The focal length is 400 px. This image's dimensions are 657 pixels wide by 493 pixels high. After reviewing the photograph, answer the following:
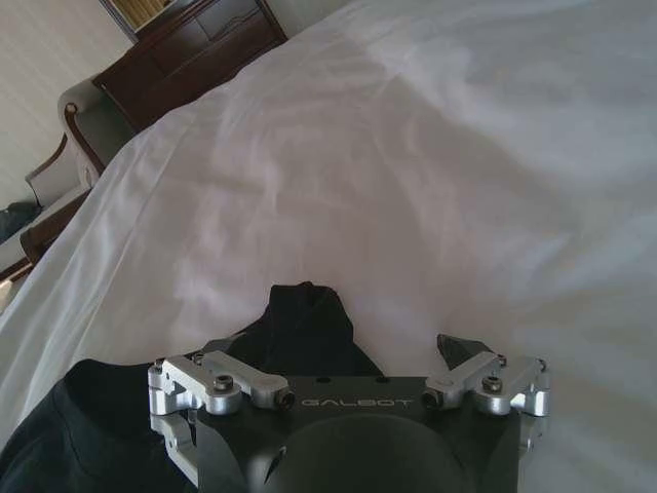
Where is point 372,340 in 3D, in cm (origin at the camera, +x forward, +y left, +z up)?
(22.2, -2.6, -5.0)

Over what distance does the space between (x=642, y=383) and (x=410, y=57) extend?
1.353ft

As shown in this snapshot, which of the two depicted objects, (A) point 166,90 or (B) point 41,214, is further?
(B) point 41,214

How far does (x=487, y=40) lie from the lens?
1.255 feet

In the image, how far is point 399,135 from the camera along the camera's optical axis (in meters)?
0.355

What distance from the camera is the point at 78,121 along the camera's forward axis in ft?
7.774

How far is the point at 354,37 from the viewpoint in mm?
708

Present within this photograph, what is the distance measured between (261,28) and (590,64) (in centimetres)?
252.7

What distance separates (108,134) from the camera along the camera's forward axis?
8.597 ft

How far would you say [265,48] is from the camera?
248.0 centimetres

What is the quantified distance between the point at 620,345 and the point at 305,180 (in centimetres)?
27.6

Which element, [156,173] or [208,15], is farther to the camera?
[208,15]

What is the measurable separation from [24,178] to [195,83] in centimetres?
181.4

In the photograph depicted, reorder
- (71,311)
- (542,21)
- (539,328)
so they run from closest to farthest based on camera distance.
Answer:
(539,328)
(542,21)
(71,311)

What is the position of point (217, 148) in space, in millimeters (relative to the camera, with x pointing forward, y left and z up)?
(645, 172, 162)

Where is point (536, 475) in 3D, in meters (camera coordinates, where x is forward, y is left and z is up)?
(0.146, -0.078, -0.083)

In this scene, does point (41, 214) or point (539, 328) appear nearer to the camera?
point (539, 328)

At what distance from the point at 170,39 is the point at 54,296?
2353 mm

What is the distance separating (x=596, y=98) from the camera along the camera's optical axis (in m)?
0.249

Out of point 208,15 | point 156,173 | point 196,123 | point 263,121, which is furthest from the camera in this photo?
point 208,15

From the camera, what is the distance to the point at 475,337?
0.643 feet

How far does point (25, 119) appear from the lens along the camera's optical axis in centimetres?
300.1
